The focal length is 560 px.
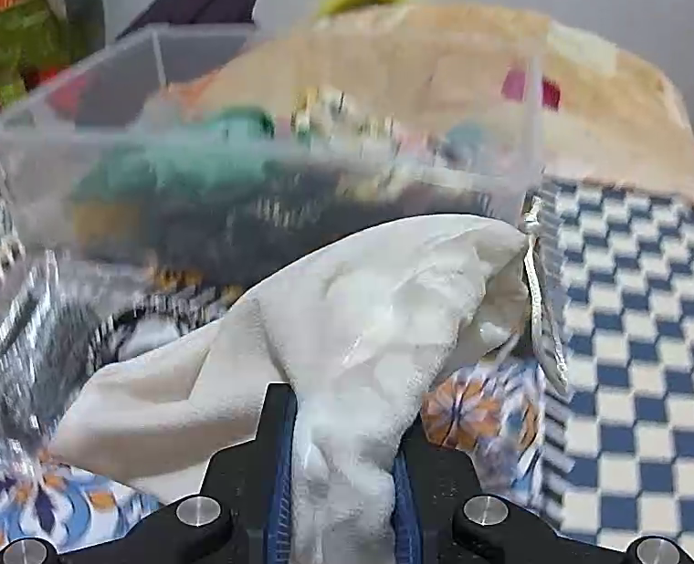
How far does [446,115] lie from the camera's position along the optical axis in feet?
1.059

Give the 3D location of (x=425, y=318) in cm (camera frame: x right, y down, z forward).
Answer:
(1.5, 0.7, 11.1)

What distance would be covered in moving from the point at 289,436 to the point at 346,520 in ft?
0.059

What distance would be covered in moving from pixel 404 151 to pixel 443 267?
101 millimetres

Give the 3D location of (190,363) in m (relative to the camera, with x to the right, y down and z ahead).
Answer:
(-0.036, 0.019, 0.127)

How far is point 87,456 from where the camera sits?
0.417 ft

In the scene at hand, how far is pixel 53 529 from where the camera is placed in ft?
0.521

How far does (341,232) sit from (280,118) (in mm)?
175

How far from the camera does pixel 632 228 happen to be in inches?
10.84

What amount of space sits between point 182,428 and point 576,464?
0.132 metres

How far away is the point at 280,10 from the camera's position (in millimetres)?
1556

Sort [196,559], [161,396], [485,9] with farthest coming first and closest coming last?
1. [485,9]
2. [161,396]
3. [196,559]

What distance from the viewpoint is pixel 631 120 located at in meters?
0.688

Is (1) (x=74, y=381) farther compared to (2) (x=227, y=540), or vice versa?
(1) (x=74, y=381)

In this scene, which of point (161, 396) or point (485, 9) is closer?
point (161, 396)

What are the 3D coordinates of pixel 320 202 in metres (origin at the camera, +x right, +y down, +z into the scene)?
(-0.009, -0.029, 0.204)

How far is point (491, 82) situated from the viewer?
0.997 ft

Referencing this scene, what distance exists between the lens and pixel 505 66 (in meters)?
0.297

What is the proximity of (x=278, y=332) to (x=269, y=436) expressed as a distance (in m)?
0.031

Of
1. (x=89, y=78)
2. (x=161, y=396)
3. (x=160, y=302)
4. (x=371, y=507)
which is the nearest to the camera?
(x=371, y=507)

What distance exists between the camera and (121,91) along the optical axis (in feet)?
1.067

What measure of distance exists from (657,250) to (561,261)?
5.8 centimetres

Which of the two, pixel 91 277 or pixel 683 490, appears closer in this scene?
pixel 683 490
